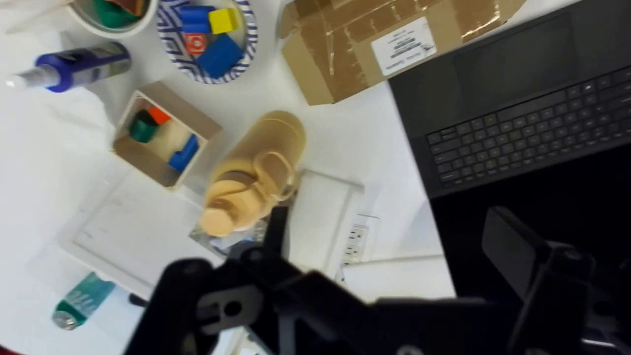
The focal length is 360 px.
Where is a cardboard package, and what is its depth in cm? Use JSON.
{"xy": [360, 40], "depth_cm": 48.9}
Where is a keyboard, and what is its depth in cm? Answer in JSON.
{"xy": [575, 119], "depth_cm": 52.9}
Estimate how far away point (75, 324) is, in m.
0.75
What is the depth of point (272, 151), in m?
0.43
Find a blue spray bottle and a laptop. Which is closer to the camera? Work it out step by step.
Blue spray bottle: pixel (66, 69), depth: about 47.8 cm
Laptop: pixel (513, 105), depth: about 53.4 cm
Depths: 47.8 < 53.4
Answer: blue spray bottle
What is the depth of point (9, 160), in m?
0.72
